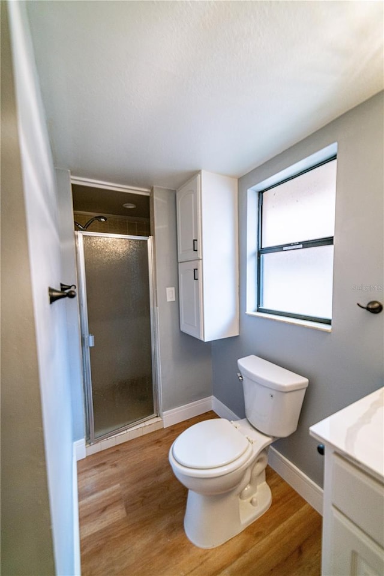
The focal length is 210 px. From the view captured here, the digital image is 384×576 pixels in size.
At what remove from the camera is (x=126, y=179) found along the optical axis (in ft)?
5.55

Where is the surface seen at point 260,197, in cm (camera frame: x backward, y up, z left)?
(-168, 71, -54)

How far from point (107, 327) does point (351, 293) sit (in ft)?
5.64

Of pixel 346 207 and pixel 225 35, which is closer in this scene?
pixel 225 35

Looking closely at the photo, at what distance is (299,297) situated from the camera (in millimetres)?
1410

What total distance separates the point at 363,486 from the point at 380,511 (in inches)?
1.9

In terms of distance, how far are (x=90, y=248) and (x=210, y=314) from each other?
42.8 inches

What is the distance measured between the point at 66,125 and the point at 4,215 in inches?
38.7

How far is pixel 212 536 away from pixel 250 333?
1.14 meters

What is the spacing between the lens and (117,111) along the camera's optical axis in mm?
1006

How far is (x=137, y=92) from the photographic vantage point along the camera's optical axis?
91cm

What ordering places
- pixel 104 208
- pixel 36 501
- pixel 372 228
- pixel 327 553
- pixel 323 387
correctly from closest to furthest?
pixel 36 501 → pixel 327 553 → pixel 372 228 → pixel 323 387 → pixel 104 208

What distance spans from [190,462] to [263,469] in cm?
56

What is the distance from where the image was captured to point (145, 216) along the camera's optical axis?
2.61 meters

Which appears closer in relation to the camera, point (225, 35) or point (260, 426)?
point (225, 35)

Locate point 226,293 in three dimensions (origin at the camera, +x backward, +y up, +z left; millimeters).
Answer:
(-1726, -46, -277)

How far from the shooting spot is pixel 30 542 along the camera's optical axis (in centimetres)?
47

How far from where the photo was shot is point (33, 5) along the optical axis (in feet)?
2.02

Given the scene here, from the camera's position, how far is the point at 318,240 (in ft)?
4.14

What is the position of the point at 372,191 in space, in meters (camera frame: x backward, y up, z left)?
(-0.96, 0.43, -0.81)

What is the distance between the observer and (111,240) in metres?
1.79

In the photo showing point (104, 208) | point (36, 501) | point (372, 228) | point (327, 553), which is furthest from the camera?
point (104, 208)
